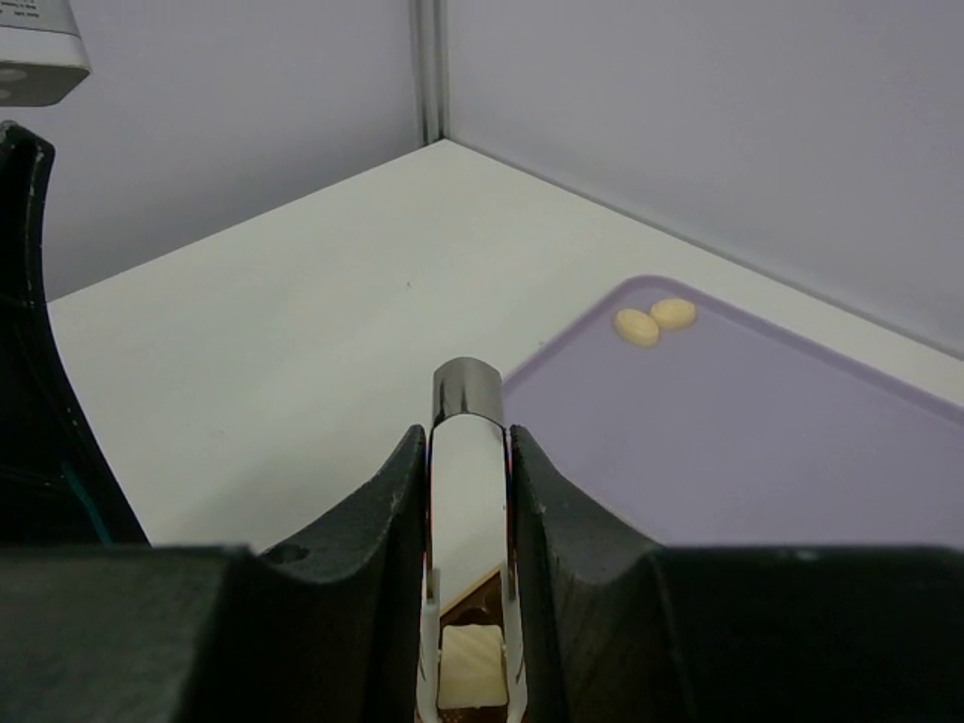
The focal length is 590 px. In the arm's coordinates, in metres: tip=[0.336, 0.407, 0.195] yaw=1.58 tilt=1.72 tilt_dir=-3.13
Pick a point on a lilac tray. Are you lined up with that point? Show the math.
Lilac tray: pixel (734, 433)
Going straight down, the gripper lands at: (466, 705)
Offset right in the image ≈ 0.173 m
Offset up in the image ≈ 0.157 m
Image right, in the arm's axes = (cos(yaw), sin(yaw)) = (cos(1.58), sin(1.58)) = (-0.009, 1.000)
Image up, in the arm's axes = (-sin(yaw), cos(yaw)) = (-1.000, -0.009)
Move = offset right × image right + offset up × image up = 0.173 × (-0.009, 1.000) + 0.157 × (-1.000, -0.009) = (-0.159, 0.172) m
Goal = tip + move = (0.336, 0.407) + (-0.159, 0.172) = (0.177, 0.579) m
Length of the move = √((-0.159)² + 0.172²) = 0.234 m
Lined up (within 0.02 m)? 0.234 ≥ 0.02, so no
